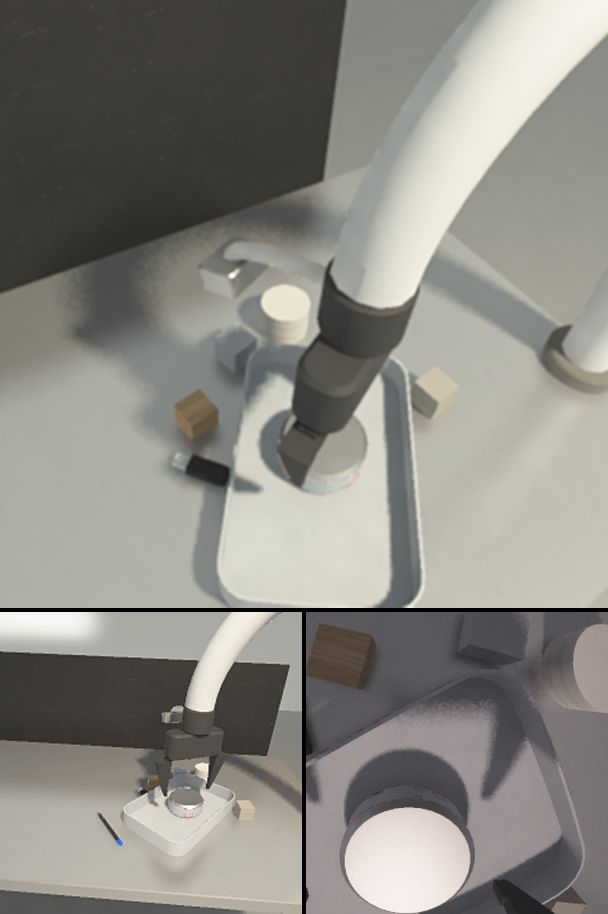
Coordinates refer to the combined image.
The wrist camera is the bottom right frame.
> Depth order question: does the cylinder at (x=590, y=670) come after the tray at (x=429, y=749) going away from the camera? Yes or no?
No.
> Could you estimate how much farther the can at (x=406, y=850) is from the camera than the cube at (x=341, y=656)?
Around 24mm.
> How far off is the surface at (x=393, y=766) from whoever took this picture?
Around 193mm.
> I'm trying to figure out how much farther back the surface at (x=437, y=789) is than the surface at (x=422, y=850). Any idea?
Around 30mm.
